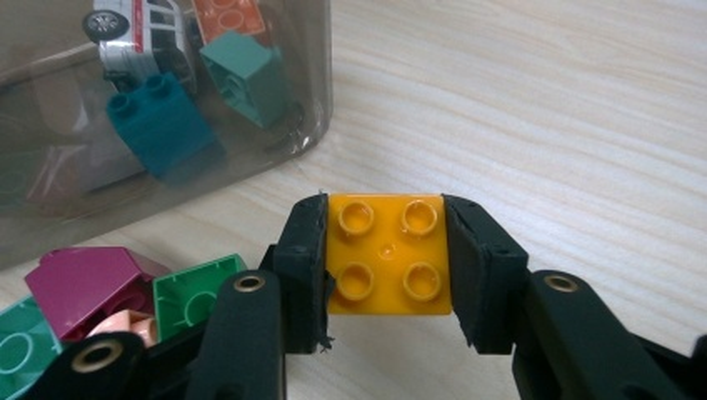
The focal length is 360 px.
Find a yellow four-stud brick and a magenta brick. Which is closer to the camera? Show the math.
Yellow four-stud brick: pixel (387, 257), depth ≈ 9.3 cm
Magenta brick: pixel (85, 277), depth ≈ 12.4 cm
Depths: 9.3 < 12.4
Answer: yellow four-stud brick
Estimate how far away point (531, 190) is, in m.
0.162
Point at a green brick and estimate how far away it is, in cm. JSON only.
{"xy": [195, 292], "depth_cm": 13.2}
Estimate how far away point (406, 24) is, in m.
0.210
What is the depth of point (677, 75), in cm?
18.4
